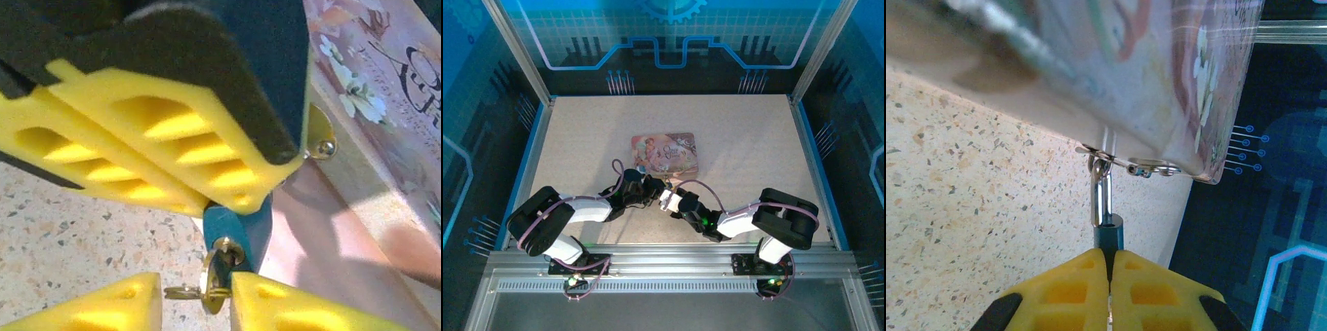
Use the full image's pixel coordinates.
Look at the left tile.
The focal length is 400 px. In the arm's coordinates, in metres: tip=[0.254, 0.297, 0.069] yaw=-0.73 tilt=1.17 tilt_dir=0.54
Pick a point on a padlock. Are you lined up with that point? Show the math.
Padlock: pixel (233, 226)
Where the gripper would land if it went straight down: (195, 292)
Offset right in the image ≈ 0.002 m
Offset up in the image ≈ 0.013 m
Image right, in the arm's axes = (cos(yaw), sin(yaw)) = (cos(-0.73), sin(-0.73)) = (0.745, -0.667)
Image up, in the arm's axes = (-sin(yaw), cos(yaw)) = (0.667, 0.745)
Move = offset right · image right + offset up · image up = 0.002 · (0.745, -0.667) + 0.013 · (0.667, 0.745) = (0.010, 0.008) m
New position = tip + move = (0.254, 0.297) + (0.010, 0.008) = (0.264, 0.305) m
Length of the move = √(0.010² + 0.008²) = 0.013 m
Lined up (within 0.02 m)? 0.013 < 0.02, so yes
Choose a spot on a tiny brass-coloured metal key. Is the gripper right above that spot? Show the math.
Tiny brass-coloured metal key: pixel (214, 283)
Where the gripper would land if it went straight down: (195, 292)
Offset right in the image ≈ 0.001 m
Offset up in the image ≈ 0.001 m
Image right, in the arm's axes = (cos(yaw), sin(yaw)) = (cos(-0.73), sin(-0.73)) = (0.745, -0.667)
Image up, in the arm's axes = (-sin(yaw), cos(yaw)) = (0.667, 0.745)
Move = offset right · image right + offset up · image up = 0.001 · (0.745, -0.667) + 0.001 · (0.667, 0.745) = (0.001, 0.000) m
New position = tip + move = (0.254, 0.297) + (0.001, 0.000) = (0.255, 0.297) m
Length of the move = √(0.001² + 0.000²) = 0.001 m
Lined up (within 0.02 m)? 0.001 < 0.02, so yes
